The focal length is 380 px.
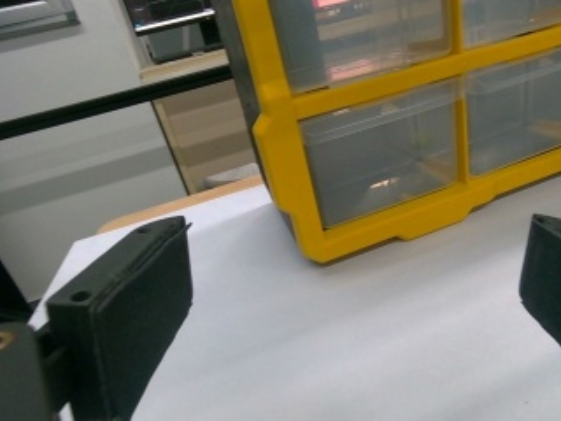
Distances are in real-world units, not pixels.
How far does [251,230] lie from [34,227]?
4.267 feet

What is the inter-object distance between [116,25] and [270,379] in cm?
131.2

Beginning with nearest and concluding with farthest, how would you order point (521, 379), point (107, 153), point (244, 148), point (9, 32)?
point (521, 379), point (9, 32), point (107, 153), point (244, 148)

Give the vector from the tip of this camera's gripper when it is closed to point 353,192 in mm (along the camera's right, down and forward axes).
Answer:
(32, -21, 155)

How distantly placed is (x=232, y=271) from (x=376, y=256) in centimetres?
11.2

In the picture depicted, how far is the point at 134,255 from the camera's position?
0.262ft

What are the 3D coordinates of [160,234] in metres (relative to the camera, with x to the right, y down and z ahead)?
(-0.027, 0.005, 0.090)

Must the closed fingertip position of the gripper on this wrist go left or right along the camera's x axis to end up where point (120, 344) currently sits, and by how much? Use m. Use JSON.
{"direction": "left", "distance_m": 0.048}

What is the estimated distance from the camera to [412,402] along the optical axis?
0.168 metres

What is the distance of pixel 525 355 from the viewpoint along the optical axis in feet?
0.561

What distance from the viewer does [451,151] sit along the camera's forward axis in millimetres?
272

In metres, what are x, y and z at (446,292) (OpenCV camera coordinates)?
(0.101, 0.049, 0.223)

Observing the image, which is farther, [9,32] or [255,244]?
[9,32]

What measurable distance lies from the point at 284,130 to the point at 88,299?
0.576 feet

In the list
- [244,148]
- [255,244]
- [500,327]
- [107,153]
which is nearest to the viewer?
[500,327]

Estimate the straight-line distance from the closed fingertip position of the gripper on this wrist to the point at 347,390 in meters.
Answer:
0.108

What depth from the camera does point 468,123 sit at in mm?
265

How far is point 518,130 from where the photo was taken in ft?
0.922

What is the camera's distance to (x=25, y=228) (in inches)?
53.84

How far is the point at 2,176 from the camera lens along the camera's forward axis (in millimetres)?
1290

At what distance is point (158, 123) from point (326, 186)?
1.235m

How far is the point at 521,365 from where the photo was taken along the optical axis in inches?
6.60

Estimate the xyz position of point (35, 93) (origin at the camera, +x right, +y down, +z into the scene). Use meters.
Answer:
(-0.737, -0.354, 1.217)

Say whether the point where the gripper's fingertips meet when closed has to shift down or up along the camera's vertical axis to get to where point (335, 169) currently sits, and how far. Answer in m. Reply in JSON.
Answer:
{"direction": "up", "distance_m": 0.036}

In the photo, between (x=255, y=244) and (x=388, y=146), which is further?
(x=255, y=244)

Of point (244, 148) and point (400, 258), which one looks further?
point (244, 148)

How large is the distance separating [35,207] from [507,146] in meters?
1.466
